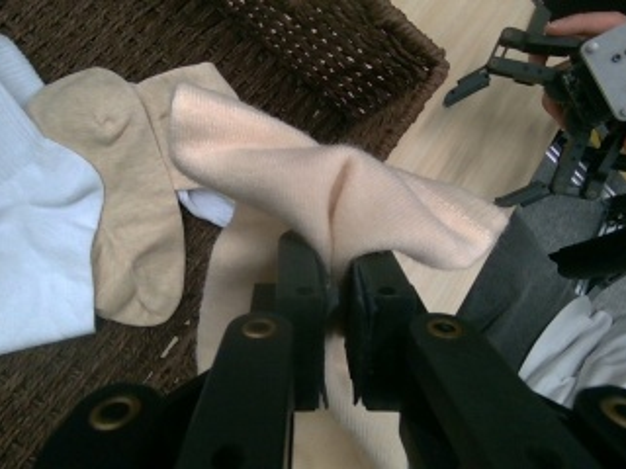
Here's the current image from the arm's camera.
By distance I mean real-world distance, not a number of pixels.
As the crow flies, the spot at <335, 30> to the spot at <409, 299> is nine inches.
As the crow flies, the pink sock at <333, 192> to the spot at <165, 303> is eight inches.
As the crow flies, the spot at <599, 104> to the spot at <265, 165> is twelve inches.
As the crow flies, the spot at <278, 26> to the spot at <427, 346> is eleven inches.
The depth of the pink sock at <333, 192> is four inches.
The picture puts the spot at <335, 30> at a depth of eleven inches.
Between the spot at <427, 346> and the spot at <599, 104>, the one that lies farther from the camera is the spot at <599, 104>.
